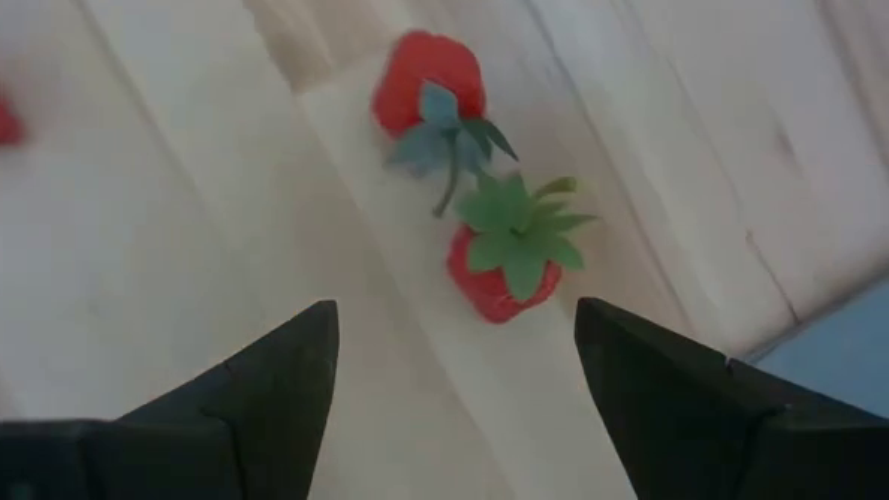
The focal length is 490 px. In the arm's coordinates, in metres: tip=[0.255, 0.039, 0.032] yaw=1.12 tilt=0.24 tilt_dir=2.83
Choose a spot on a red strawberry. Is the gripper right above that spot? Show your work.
Red strawberry: pixel (434, 59)
Where the gripper would land: (451, 281)
Error right in the image ~ -0.005 m
Error up in the image ~ 0.062 m
Image right, in the arm's axes = (cos(yaw), sin(yaw)) = (cos(1.12), sin(1.12)) = (0.436, 0.900)
Image up, in the arm's axes = (-sin(yaw), cos(yaw)) = (-0.900, 0.436)
Move = error right * image right + error up * image up = -0.005 * (0.436, 0.900) + 0.062 * (-0.900, 0.436) = (-0.058, 0.023) m
New position = tip + move = (0.255, 0.039) + (-0.058, 0.023) = (0.197, 0.062) m
Distance to move = sqrt((-0.058)**2 + 0.023**2) = 0.062 m
Lined up (within 0.02 m)? 0.062 >= 0.02, so no
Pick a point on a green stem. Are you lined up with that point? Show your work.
Green stem: pixel (442, 210)
Where the gripper would land: (451, 281)
Error right in the image ~ -0.003 m
Error up in the image ~ 0.020 m
Image right, in the arm's axes = (cos(yaw), sin(yaw)) = (cos(1.12), sin(1.12)) = (0.436, 0.900)
Image up, in the arm's axes = (-sin(yaw), cos(yaw)) = (-0.900, 0.436)
Move = error right * image right + error up * image up = -0.003 * (0.436, 0.900) + 0.020 * (-0.900, 0.436) = (-0.019, 0.006) m
New position = tip + move = (0.255, 0.039) + (-0.019, 0.006) = (0.236, 0.045) m
Distance to move = sqrt((-0.019)**2 + 0.006**2) = 0.01992 m
Lined up (within 0.02 m)? 0.01992 < 0.02, so yes
